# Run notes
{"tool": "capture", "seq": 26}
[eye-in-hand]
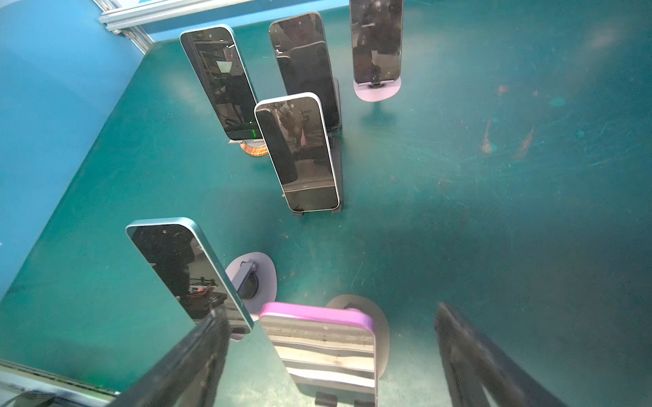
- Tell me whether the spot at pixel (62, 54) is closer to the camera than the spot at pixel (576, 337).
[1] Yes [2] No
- 2
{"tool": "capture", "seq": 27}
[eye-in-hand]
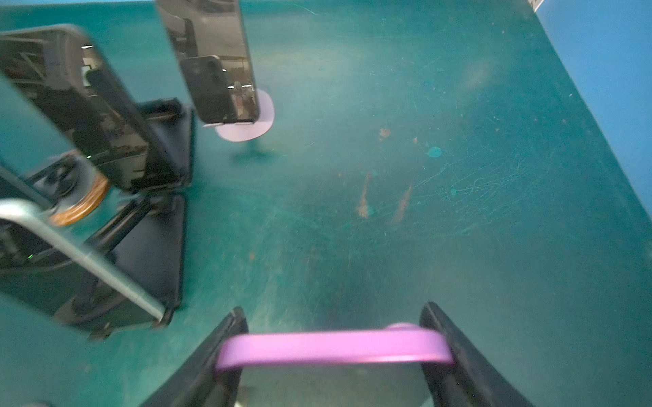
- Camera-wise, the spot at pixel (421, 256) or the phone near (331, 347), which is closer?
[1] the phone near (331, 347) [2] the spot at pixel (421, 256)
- 1
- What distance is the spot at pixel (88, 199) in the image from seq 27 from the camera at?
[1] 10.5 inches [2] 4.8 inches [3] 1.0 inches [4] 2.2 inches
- 1
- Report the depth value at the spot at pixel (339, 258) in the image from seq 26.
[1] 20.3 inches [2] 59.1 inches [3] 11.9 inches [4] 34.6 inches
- 3
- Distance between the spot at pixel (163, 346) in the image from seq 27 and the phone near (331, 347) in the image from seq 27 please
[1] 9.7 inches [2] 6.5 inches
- 1
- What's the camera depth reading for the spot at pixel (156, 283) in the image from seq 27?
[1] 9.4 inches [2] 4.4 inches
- 1
